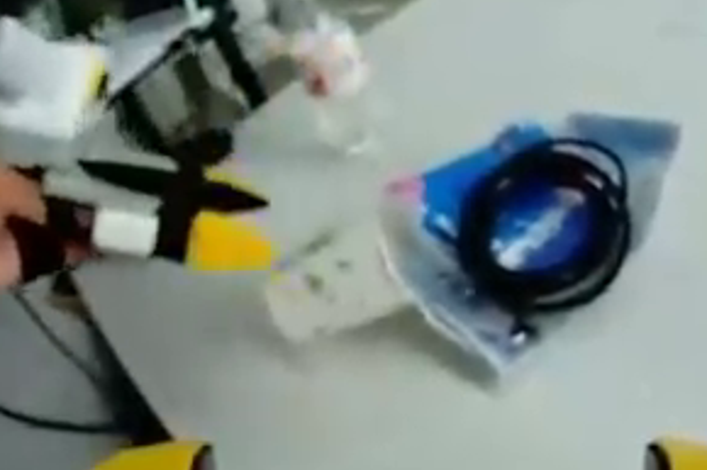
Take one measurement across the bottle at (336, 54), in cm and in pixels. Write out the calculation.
True span ≈ 5.2 cm
Endpoints: (301, 68), (358, 47)
Apparent span = √((358 - 301)² + (68 - 47)²) = 61 px
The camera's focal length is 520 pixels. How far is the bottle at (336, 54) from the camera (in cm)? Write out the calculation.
Depth = focal length × true span / apparent span = 520 × 5.2 / 61 = 44.3 cm
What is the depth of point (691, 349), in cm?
22.6
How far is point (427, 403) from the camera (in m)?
0.26
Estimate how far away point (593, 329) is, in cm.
25.6
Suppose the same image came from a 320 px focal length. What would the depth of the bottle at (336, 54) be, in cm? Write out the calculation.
Depth = focal length × true span / apparent span = 320 × 5.2 / 61 = 27.3 cm
